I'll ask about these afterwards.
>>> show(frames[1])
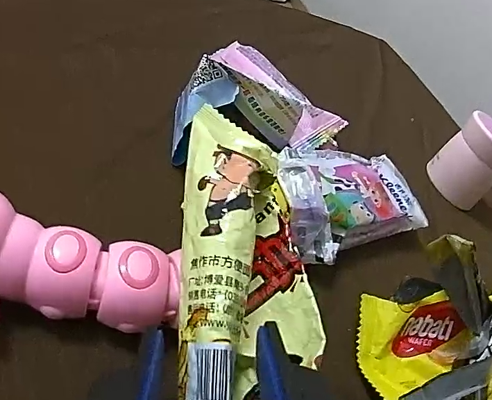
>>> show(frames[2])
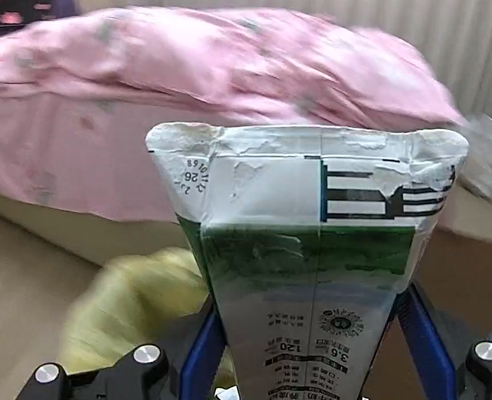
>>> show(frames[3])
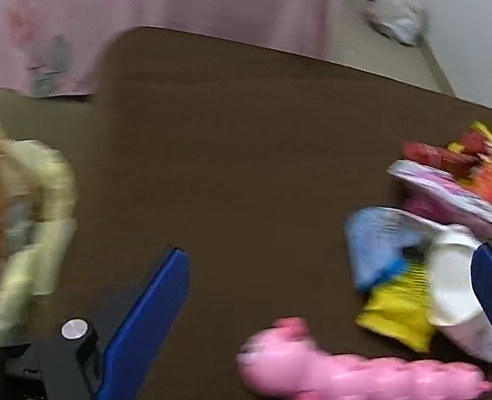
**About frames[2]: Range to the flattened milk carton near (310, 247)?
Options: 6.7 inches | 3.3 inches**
3.3 inches

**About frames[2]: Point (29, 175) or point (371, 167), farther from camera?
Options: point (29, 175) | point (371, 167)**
point (29, 175)

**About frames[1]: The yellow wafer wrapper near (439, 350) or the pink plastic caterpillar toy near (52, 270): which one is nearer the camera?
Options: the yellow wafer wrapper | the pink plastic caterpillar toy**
the pink plastic caterpillar toy

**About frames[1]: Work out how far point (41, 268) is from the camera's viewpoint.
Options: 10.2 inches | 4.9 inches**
4.9 inches

